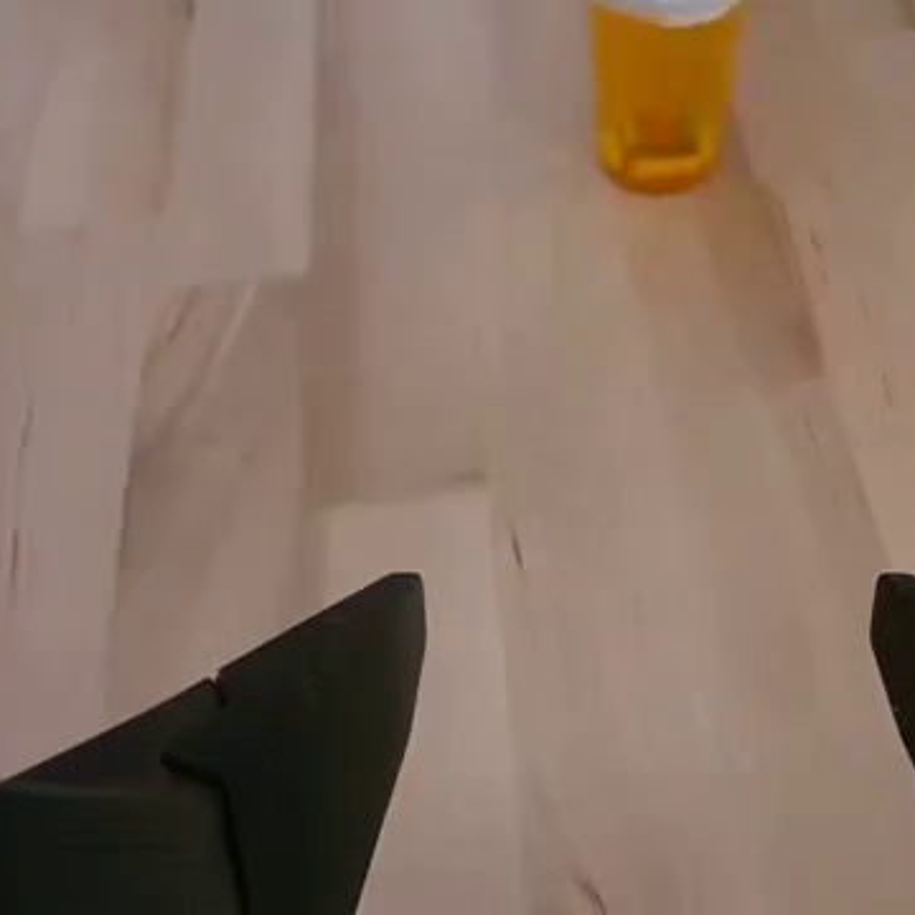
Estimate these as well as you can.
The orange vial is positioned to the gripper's right.
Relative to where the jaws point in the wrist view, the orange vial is 0.08 m up.
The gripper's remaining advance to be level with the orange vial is 0.13 m.
